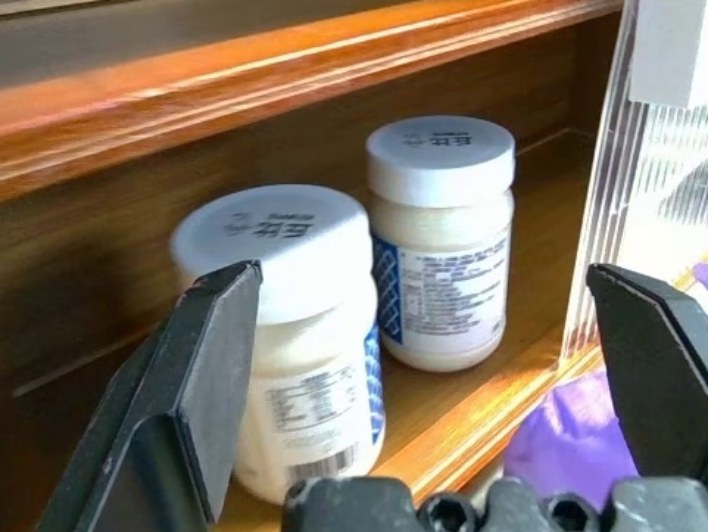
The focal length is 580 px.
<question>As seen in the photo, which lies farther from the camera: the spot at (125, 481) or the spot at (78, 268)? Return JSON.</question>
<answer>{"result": "spot at (78, 268)"}</answer>
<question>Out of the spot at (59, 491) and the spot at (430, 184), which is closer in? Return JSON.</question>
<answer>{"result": "spot at (59, 491)"}</answer>
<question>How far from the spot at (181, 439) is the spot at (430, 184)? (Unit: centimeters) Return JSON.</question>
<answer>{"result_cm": 16.0}</answer>
